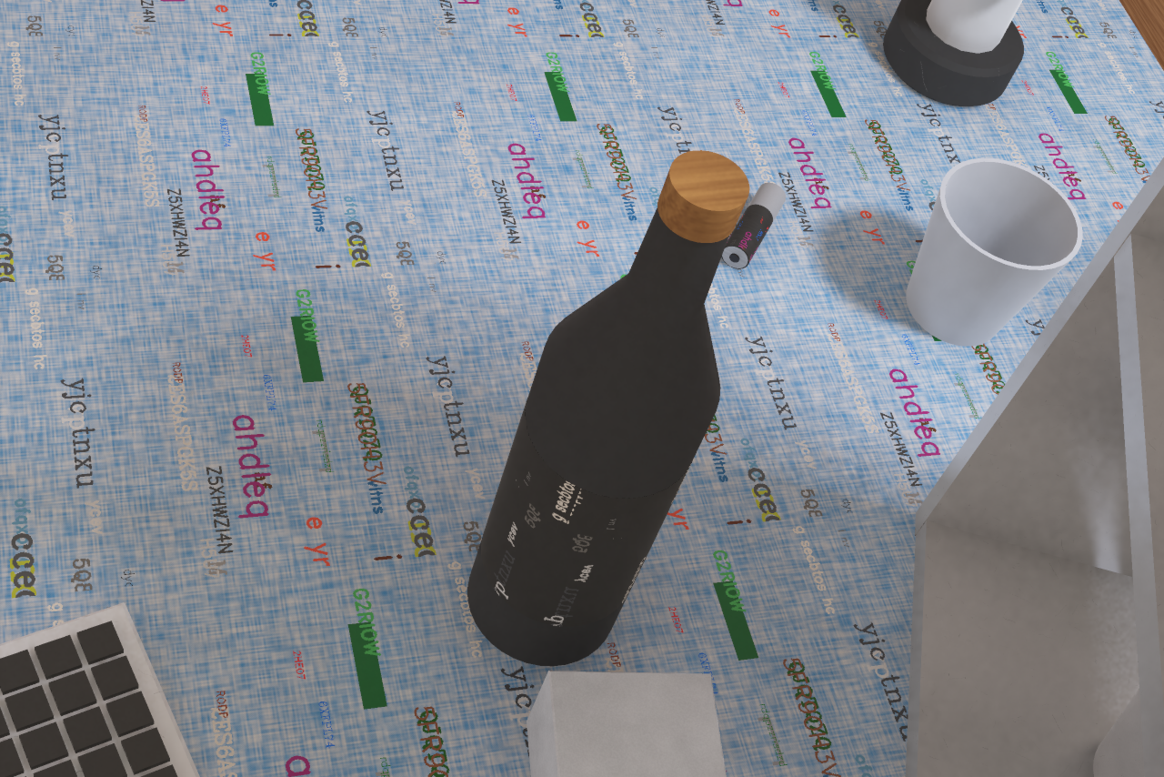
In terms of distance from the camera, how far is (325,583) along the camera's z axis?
0.800 metres

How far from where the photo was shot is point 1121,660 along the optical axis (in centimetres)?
85.9

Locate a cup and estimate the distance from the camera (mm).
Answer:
[1005,227], 997 mm

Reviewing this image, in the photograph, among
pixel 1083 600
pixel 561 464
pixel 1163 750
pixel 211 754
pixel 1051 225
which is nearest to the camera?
pixel 1163 750

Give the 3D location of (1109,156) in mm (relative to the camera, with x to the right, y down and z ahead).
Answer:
(366, -161, 1138)

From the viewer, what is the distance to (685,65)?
109.5cm

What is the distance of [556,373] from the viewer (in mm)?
661

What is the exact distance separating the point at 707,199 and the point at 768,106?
1.724 ft

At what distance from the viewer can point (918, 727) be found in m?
0.808

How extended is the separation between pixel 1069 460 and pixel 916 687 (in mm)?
138

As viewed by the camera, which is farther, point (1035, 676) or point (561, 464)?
point (1035, 676)

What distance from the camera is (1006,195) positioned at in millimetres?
985

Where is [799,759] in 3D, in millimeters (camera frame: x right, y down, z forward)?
(106, 181, 799)

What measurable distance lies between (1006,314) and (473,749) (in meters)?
0.419

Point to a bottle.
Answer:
(608, 432)

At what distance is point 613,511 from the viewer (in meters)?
0.692

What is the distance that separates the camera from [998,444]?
2.717 ft

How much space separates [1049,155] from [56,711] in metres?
0.747

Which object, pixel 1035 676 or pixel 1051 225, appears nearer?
pixel 1035 676
